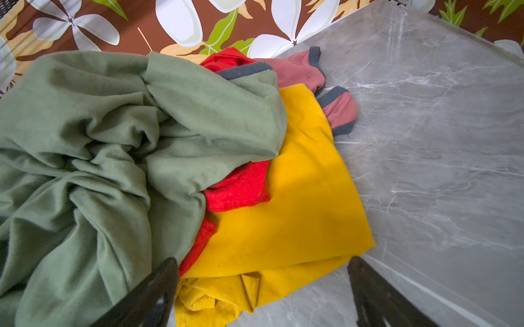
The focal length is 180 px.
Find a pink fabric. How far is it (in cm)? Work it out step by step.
Pixel: (341, 110)
Endpoints: (326, 117), (356, 103)
Apparent size = sqrt((356 - 326)^2 + (117 - 103)^2) = 33 px
Real size ≈ 4.3 cm
Depth = focal length * real size / apparent size = 180 * 4.3 / 33 = 23.5 cm
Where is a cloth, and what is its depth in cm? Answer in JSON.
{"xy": [124, 132], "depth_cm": 14.1}
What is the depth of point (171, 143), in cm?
17.7
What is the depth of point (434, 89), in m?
0.222
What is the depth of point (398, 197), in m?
0.182
